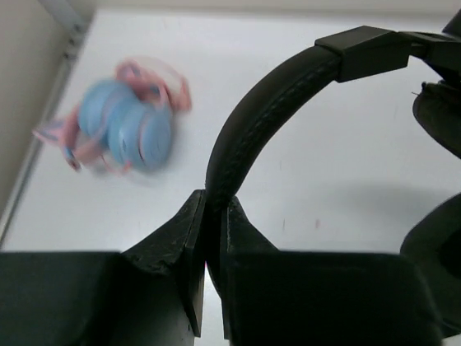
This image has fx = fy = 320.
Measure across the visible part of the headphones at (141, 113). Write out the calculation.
True size ≈ 19.6 cm
Edge pixels: (72, 167), (185, 80)
Apparent size = √((185 − 72)² + (167 − 80)²) = 143 px
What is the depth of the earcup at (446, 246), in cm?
16.7
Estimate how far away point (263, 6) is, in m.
0.487
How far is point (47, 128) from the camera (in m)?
0.424
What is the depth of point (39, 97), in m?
0.542
